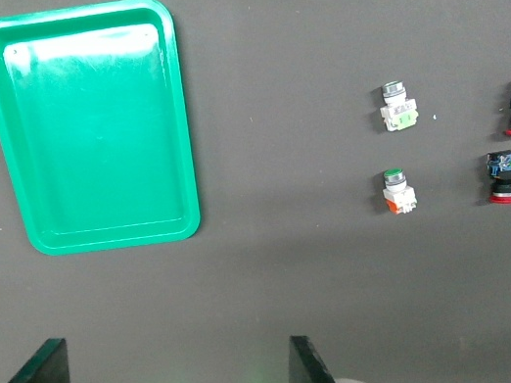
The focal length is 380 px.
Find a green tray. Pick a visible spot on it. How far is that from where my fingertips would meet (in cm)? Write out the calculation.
Where the fingertips would meet: at (179, 362), depth ≈ 16.4 cm
Green tray: at (81, 81), depth ≈ 53.1 cm
Ahead = object depth - fingertip depth = 53.1 - 16.4 = 36.7 cm
Right of the fingertips ≈ -16.1 cm
Down from the fingertips ≈ -25.5 cm
Total distance = sqrt(ahead^2 + right^2 + down^2) = sqrt(36.7^2 + (-16.1)^2 + (-25.5)^2) = 47.5 cm
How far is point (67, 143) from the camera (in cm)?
55.6
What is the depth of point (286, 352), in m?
0.67
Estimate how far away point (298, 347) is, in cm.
13.9
